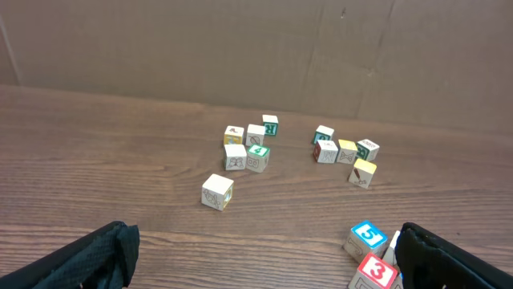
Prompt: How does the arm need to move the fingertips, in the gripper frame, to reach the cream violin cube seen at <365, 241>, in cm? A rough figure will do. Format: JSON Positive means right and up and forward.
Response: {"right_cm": 12, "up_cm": -14, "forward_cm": 13}

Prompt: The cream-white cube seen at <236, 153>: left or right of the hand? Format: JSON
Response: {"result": "left"}

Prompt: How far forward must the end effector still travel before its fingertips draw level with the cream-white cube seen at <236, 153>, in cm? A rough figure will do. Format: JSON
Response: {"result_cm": 28}

